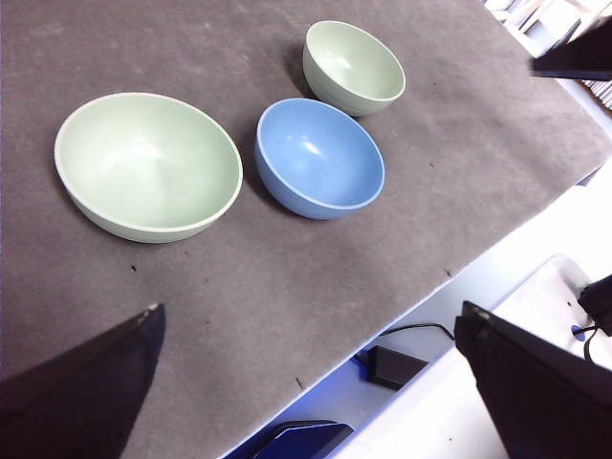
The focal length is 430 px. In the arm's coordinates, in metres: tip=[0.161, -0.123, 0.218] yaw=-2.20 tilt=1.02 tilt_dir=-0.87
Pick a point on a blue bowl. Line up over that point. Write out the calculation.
Blue bowl: pixel (319, 163)
Going straight down, the gripper lands at: (196, 441)
Gap right in the picture: about 0.091 m
Gap up in the picture: about 0.288 m
Picture right, in the arm's axes = (cos(yaw), sin(yaw)) = (cos(-2.20), sin(-2.20)) = (-0.589, -0.808)
Picture up, in the arm's axes = (-sin(yaw), cos(yaw)) = (0.808, -0.589)
Move = gap right * picture right + gap up * picture up = 0.091 * (-0.589, -0.808) + 0.288 * (0.808, -0.589) = (0.179, -0.243) m
Target = tip + move = (0.161, -0.123) + (0.179, -0.243) = (0.340, -0.366) m
Distance to move = sqrt(0.179^2 + (-0.243)^2) = 0.302 m
Lined up to begin with (within 0.02 m)? 0.302 >= 0.02, so no
